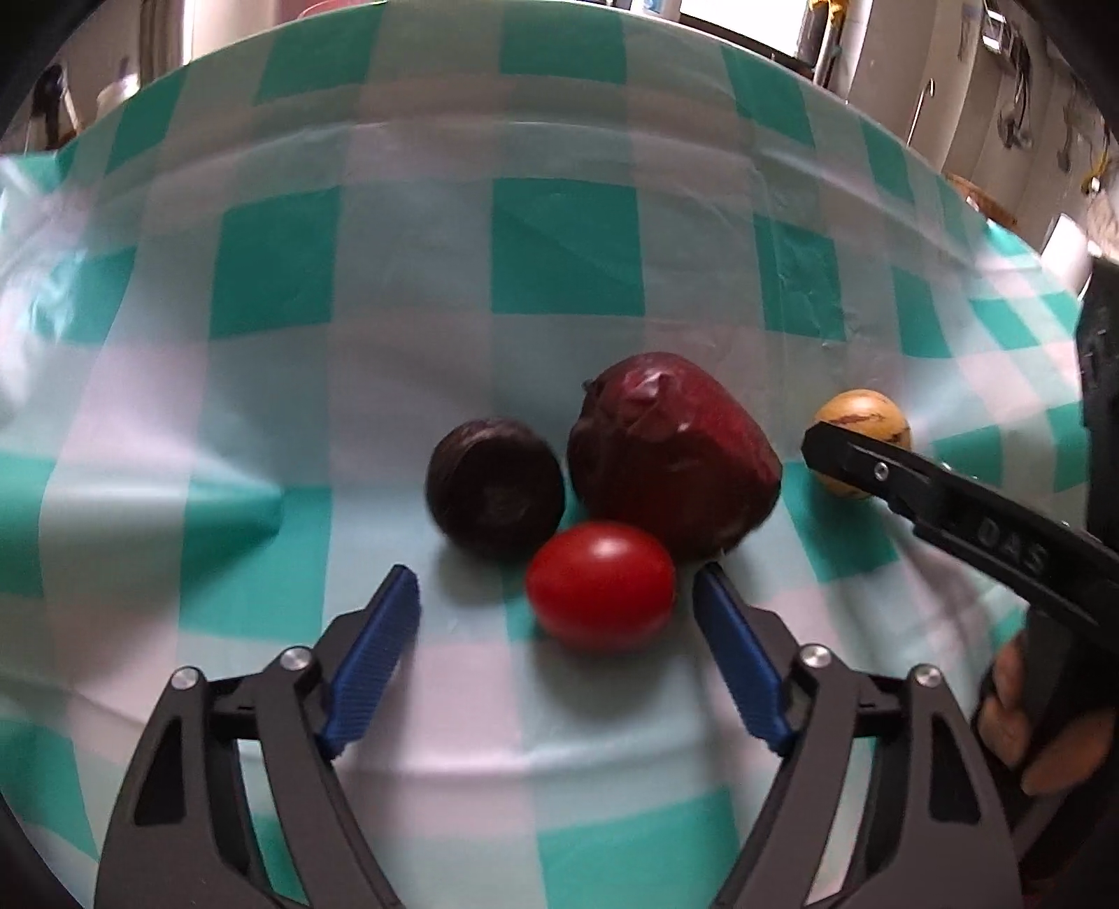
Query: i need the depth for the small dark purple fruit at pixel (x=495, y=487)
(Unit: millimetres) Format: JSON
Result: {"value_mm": 114}
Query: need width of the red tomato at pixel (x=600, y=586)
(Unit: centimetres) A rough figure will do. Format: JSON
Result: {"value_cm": 4}
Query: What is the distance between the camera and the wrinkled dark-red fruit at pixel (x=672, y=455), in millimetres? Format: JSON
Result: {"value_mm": 105}
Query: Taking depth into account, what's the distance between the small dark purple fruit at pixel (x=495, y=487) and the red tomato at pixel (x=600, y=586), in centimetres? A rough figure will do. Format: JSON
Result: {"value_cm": 4}
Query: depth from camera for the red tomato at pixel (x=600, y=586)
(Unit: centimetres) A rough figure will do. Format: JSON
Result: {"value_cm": 10}
